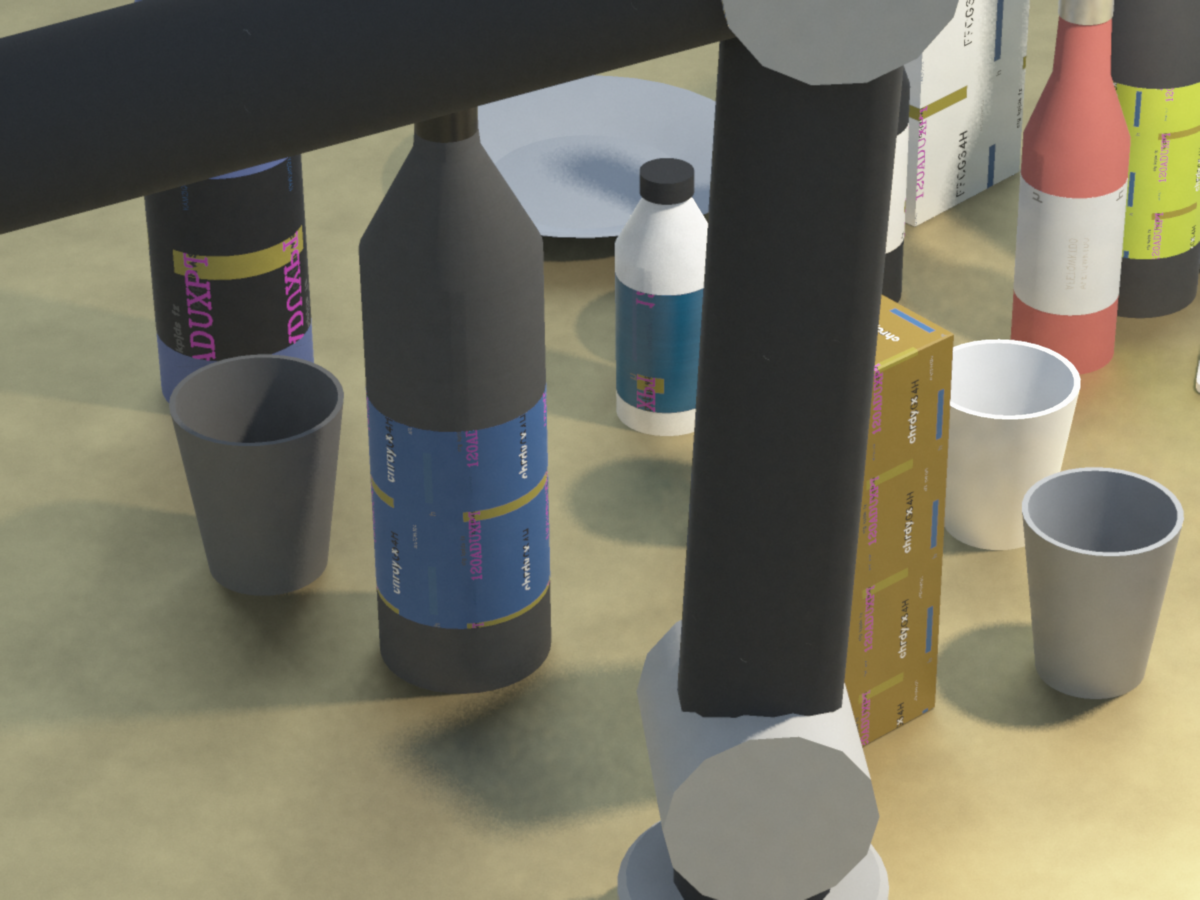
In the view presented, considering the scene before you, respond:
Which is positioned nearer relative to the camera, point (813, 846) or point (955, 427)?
point (813, 846)

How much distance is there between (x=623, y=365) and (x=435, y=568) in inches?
10.71

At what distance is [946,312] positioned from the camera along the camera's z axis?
2080 millimetres

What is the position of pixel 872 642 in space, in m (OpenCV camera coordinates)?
(0.131, 0.093, 1.694)

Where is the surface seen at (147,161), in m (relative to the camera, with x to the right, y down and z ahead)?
(-0.167, -0.107, 1.302)

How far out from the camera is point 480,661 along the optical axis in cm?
175.6

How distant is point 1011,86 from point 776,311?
832mm

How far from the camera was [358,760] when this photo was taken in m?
1.720

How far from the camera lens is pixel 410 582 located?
1.737 m

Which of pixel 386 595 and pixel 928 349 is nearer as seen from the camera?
pixel 928 349

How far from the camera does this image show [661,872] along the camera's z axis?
62.61 inches

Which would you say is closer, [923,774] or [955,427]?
[923,774]

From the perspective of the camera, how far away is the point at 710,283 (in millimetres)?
1411

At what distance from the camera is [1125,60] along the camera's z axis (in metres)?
1.988

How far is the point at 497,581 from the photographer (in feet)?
5.688

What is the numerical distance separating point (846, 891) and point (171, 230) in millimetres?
585

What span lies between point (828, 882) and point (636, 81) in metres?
0.875
